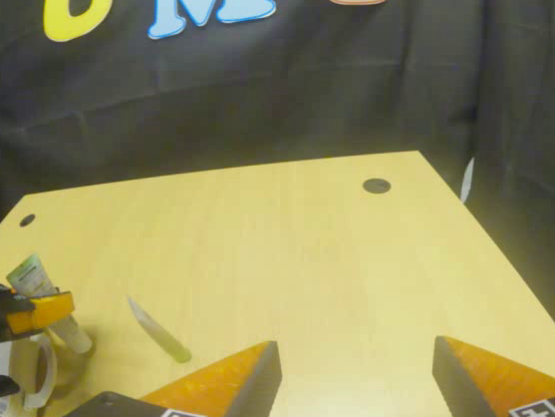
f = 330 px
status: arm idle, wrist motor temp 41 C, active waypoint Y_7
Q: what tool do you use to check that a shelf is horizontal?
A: A spirit level
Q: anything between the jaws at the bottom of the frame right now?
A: No, nothing
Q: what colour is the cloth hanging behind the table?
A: Black
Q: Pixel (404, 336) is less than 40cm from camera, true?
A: Yes
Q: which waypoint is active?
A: Y_7
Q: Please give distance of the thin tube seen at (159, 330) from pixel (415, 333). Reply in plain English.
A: Just about 26.2cm.
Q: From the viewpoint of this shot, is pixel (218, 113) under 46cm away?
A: No
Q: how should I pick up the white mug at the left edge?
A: Gently, by handle or rim, keeping upright
